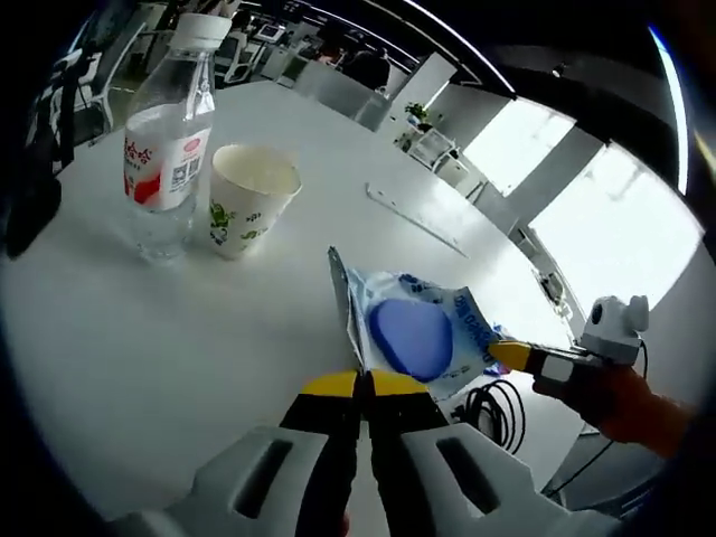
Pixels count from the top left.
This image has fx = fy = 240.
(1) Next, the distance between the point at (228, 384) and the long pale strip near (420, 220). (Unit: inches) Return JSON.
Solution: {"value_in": 17.6}
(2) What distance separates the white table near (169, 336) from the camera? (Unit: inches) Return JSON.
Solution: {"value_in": 4.6}
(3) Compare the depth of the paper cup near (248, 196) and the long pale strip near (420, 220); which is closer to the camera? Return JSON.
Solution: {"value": "paper cup"}
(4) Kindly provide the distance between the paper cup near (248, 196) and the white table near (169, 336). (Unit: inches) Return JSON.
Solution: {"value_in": 4.4}
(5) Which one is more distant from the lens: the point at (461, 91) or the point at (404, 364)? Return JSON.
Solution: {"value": "point at (461, 91)"}
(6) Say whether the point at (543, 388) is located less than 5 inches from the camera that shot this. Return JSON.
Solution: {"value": false}
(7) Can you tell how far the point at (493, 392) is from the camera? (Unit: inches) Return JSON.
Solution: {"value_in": 10.8}
